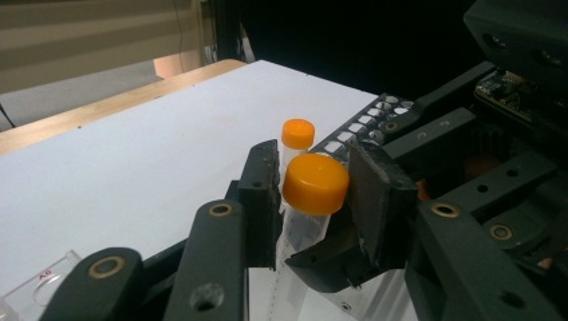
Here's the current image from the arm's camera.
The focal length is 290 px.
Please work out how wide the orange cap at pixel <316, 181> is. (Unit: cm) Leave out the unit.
2.1
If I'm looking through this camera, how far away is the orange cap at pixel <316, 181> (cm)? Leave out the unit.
9.2
